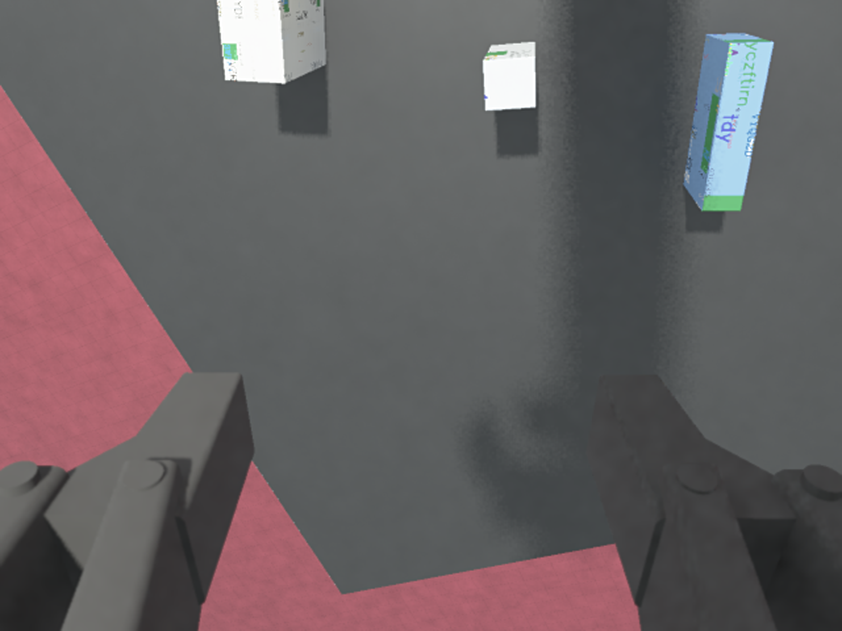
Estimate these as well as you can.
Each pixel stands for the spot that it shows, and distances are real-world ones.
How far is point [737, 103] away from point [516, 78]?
Around 0.143 m.

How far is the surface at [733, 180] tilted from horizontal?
Around 0°.

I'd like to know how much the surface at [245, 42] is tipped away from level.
Around 0°.

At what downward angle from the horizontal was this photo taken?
Around 61°.

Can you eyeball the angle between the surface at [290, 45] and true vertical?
Around 0°.

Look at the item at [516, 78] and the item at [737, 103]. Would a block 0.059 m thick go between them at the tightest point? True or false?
True.

